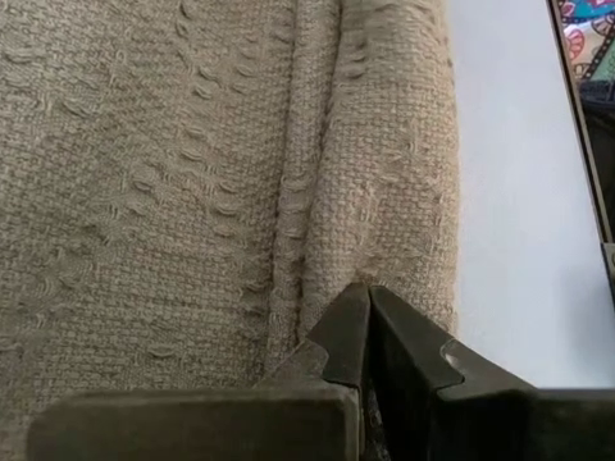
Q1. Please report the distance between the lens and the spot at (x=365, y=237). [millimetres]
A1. approximately 110 millimeters

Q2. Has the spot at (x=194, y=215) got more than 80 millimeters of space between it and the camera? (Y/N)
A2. Y

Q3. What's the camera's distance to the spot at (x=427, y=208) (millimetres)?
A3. approximately 110 millimeters

